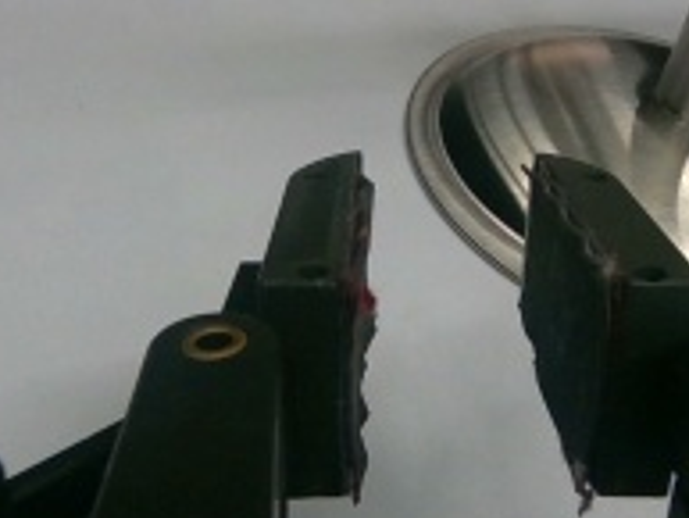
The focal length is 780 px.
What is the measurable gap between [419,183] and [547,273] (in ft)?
0.360

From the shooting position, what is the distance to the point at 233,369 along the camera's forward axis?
68 millimetres

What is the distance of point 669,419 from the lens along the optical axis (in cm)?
8.0

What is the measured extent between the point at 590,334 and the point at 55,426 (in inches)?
3.97

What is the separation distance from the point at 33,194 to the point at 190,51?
7.5 centimetres

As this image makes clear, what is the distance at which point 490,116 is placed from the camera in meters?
0.221

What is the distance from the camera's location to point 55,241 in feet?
0.572

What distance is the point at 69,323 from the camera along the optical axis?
15.9cm

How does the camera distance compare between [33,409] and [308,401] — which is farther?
[33,409]

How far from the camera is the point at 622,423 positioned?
81mm

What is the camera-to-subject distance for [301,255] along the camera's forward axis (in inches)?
3.13

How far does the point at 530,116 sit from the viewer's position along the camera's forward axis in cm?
22.3

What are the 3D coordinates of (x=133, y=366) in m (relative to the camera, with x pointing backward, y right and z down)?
(-0.153, -0.040, 0.020)

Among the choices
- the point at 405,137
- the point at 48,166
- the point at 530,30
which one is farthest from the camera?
the point at 530,30

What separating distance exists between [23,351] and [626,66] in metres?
0.199

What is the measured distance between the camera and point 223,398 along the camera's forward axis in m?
0.064

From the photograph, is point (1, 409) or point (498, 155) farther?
point (498, 155)

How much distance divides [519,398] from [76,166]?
0.118 meters

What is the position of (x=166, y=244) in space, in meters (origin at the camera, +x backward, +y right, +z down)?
(-0.177, -0.040, -0.003)

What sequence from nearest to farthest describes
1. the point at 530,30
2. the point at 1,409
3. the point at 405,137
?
the point at 1,409, the point at 405,137, the point at 530,30

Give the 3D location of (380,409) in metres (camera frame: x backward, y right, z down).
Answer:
(-0.152, 0.007, 0.029)

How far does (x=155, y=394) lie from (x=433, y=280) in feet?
0.388
